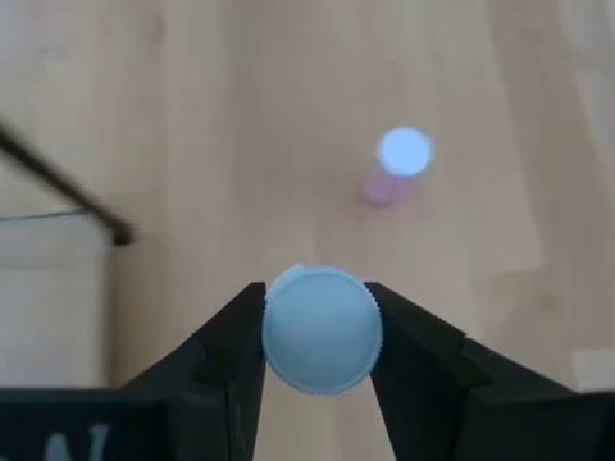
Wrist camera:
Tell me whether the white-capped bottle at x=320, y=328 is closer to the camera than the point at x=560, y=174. yes
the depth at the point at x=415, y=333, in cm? Roughly 7.7 centimetres.
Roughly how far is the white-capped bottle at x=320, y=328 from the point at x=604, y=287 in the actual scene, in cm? Roughly 25.2 centimetres.
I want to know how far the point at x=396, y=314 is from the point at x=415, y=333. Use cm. ~0.9 centimetres
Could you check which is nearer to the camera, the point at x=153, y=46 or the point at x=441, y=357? That would be the point at x=441, y=357.
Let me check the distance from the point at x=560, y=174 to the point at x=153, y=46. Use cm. They're about 29.2 centimetres apart.
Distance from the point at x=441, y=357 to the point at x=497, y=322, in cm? Looks like 21.5 centimetres.
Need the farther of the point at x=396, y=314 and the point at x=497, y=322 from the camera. It's the point at x=497, y=322.
